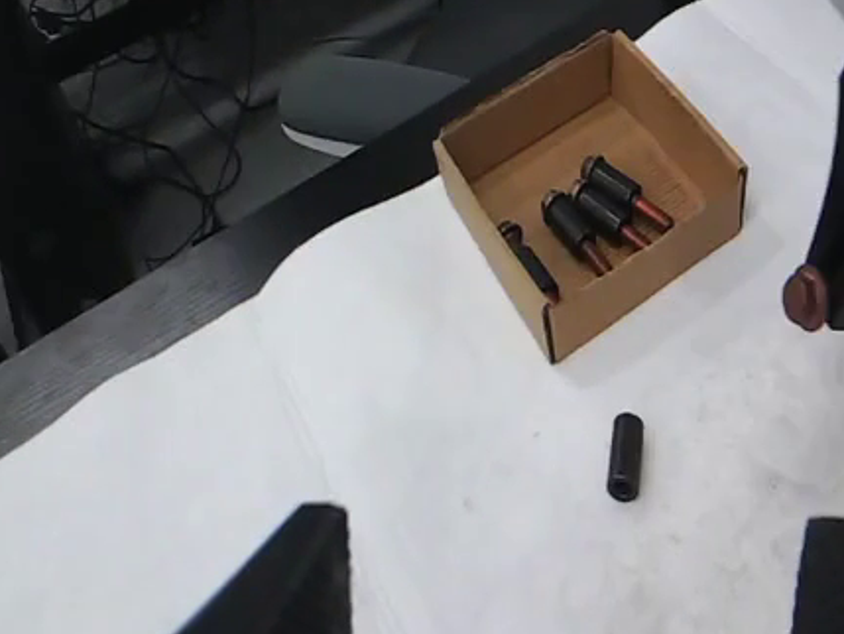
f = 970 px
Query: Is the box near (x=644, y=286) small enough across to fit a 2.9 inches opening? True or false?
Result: false
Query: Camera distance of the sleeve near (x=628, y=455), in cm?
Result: 46.4
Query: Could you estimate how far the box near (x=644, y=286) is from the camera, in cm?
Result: 53.3
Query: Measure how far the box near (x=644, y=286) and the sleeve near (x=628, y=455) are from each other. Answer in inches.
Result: 4.2
